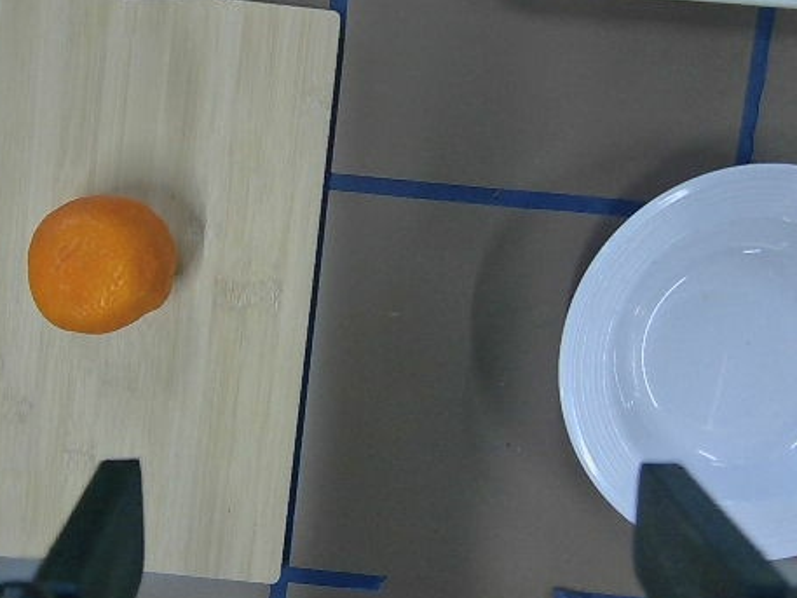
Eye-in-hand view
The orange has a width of 77mm.
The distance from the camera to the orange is 406mm.
